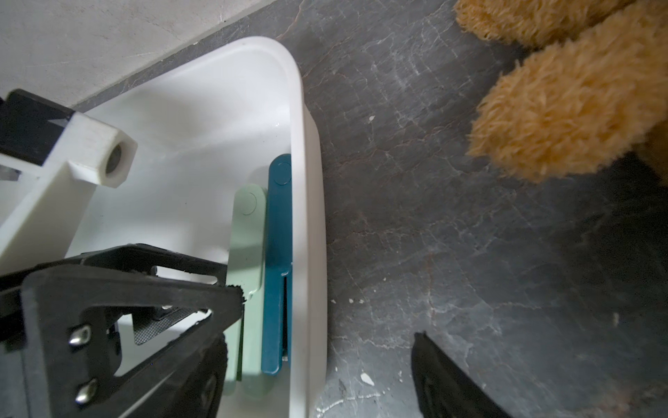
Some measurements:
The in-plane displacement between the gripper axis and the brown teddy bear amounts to 3.5 in right and 3.2 in up.
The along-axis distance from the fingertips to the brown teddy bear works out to 1.0 in.
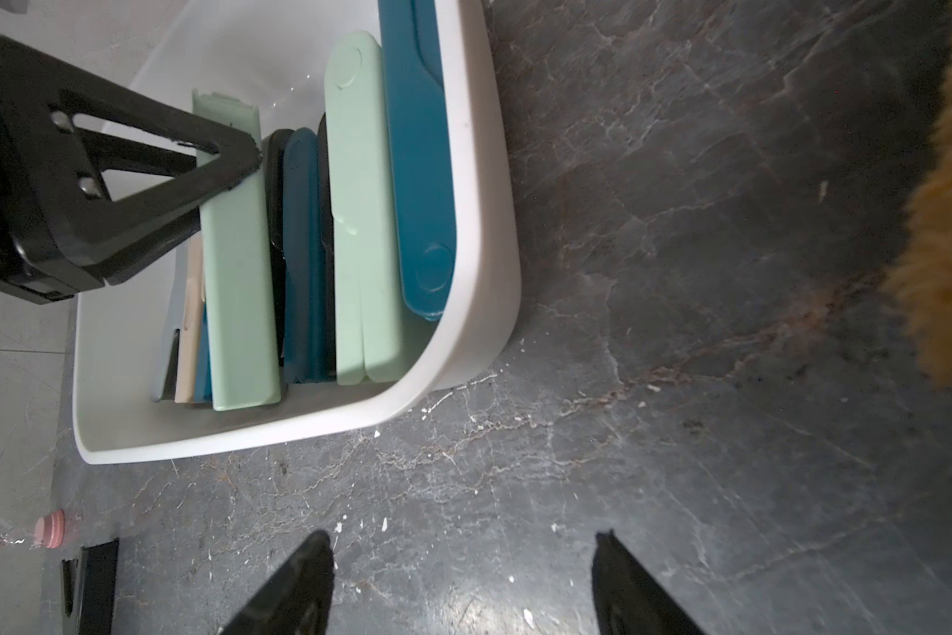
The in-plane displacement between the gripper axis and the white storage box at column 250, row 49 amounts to 5.6 in left and 5.3 in up.
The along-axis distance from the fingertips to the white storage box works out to 9.0 in.
